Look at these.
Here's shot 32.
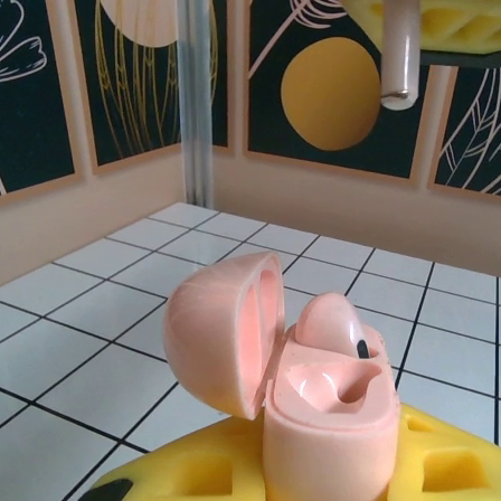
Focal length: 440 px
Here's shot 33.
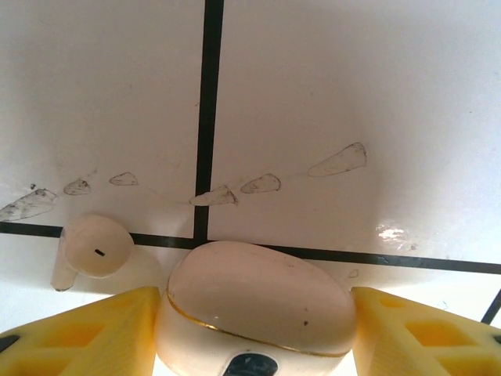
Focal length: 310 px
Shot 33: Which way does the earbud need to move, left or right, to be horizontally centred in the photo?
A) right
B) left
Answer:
A) right
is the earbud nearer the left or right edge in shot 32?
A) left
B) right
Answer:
B) right
